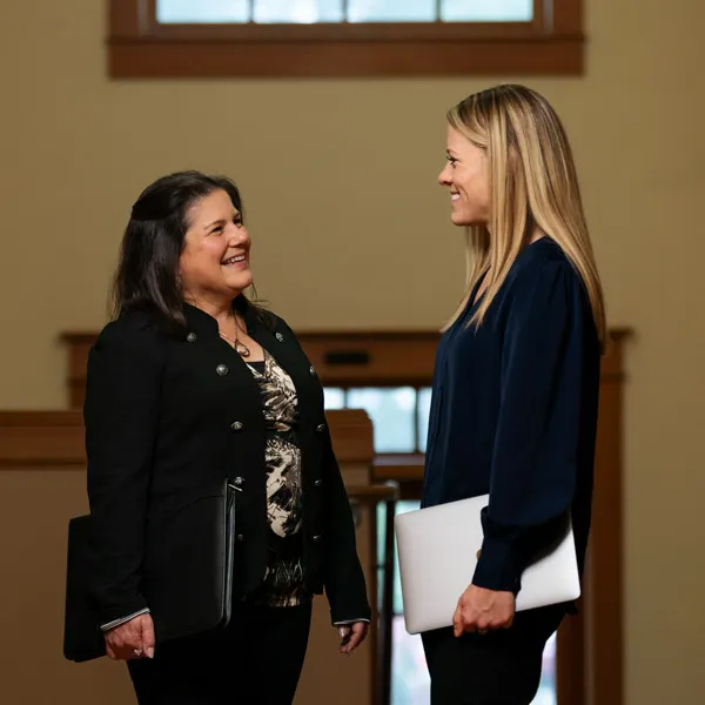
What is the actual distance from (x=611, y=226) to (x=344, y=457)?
4.82 meters

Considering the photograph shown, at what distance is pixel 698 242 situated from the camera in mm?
11213

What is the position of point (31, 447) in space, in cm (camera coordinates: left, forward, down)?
(78, 640, 23)

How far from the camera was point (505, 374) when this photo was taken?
11.9 ft

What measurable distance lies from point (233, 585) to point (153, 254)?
55cm

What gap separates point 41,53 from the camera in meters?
11.1

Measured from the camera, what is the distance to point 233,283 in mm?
4108

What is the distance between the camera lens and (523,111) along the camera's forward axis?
3.73m

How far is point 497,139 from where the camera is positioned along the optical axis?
12.2 ft

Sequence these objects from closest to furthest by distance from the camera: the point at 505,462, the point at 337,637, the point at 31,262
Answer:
the point at 505,462 < the point at 337,637 < the point at 31,262

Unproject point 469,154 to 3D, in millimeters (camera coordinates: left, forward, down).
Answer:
(-168, 3798, -284)

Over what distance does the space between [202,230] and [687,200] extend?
7283 mm

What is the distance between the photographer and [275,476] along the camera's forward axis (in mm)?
4071

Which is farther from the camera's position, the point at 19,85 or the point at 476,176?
the point at 19,85

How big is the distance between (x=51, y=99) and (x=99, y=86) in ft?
0.69

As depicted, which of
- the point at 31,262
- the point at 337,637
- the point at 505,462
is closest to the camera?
the point at 505,462

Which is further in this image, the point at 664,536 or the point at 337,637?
the point at 664,536

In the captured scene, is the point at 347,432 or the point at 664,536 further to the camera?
the point at 664,536

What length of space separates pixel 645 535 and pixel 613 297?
40.8 inches

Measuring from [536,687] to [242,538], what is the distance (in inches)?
19.4

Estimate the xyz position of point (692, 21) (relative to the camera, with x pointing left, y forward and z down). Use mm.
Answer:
(-1441, 11213, -1401)

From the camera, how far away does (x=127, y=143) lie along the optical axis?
11124 mm

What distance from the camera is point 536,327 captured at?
141 inches
